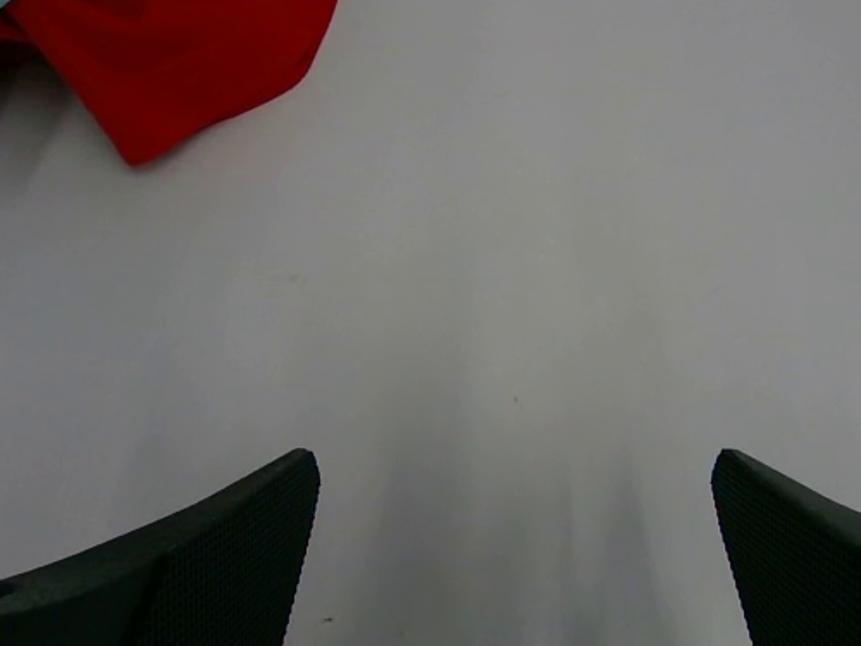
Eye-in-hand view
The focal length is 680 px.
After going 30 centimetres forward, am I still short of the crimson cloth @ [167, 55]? No
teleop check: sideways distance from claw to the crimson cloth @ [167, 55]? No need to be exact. 11 centimetres to the left, approximately.
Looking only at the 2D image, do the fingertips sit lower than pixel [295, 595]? No.
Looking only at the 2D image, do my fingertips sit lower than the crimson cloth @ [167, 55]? Yes.
